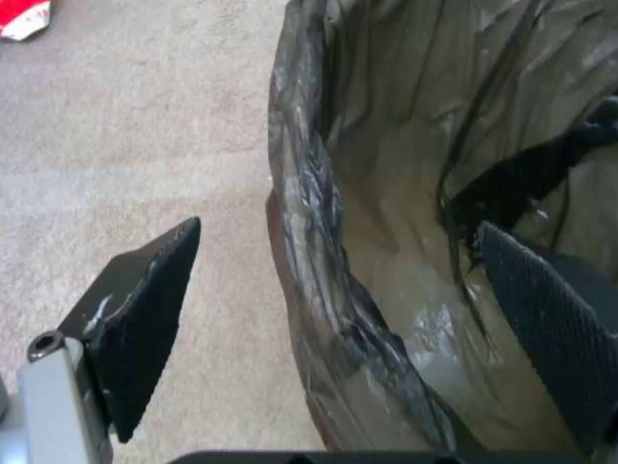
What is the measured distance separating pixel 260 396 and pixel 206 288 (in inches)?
4.00

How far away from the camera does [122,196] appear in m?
0.387

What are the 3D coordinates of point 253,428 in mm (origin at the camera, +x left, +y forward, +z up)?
(50, 303, -133)

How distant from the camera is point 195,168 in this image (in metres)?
0.414

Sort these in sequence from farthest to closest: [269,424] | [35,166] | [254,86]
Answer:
[254,86], [35,166], [269,424]

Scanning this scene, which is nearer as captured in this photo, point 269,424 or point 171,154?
point 269,424

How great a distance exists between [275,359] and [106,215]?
228 mm

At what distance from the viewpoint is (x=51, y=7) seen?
51.0 cm

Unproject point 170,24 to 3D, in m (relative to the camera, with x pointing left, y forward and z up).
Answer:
(0.218, 0.518, 0.244)

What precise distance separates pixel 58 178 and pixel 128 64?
164mm

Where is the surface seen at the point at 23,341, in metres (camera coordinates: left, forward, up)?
(0.271, 0.312, -0.078)

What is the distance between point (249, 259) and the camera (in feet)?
1.216

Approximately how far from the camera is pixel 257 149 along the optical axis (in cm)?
43.7

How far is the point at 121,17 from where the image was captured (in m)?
0.514

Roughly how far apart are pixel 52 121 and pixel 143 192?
15.5 centimetres

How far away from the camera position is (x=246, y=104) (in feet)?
1.530

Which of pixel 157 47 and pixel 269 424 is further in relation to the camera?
pixel 157 47

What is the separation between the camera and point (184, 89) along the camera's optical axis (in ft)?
1.531

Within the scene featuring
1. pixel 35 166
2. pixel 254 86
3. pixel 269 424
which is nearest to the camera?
pixel 269 424

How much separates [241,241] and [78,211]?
187 millimetres

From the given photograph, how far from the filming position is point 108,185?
39.1 centimetres

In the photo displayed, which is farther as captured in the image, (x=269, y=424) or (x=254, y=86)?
(x=254, y=86)

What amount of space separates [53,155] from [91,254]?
12.7cm
